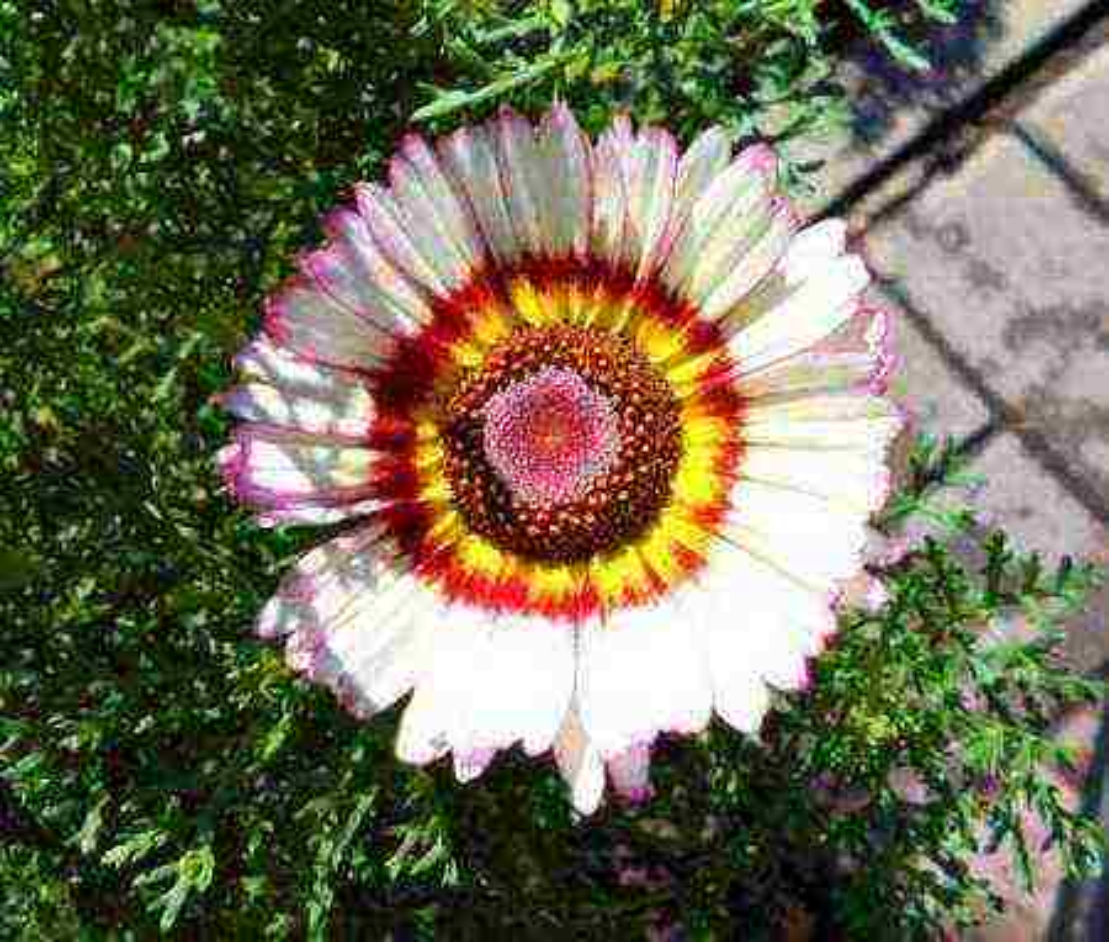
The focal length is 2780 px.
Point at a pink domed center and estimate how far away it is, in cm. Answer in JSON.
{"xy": [550, 437], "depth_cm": 25.8}
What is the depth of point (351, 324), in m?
0.247
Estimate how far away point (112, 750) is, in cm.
29.2
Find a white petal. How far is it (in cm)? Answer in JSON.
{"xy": [757, 634], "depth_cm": 23.8}
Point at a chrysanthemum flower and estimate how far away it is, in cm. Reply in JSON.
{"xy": [568, 442], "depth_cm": 25.9}
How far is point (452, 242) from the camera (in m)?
0.247
